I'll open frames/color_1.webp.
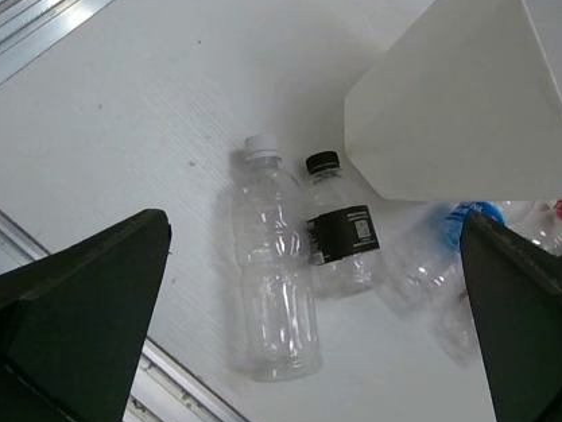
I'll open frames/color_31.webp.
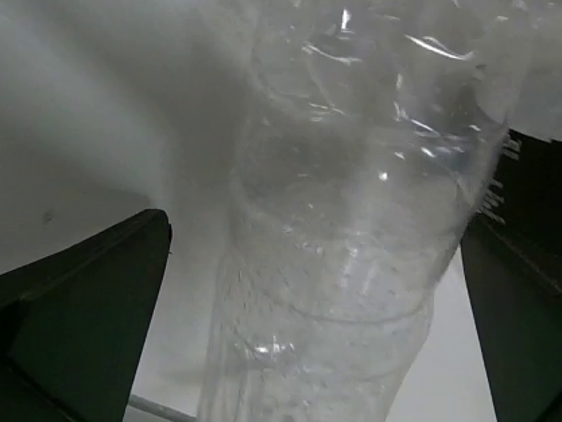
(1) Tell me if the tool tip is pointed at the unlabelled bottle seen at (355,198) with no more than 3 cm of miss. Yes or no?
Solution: Yes
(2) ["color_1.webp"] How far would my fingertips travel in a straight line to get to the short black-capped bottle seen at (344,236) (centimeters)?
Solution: About 32.3 cm
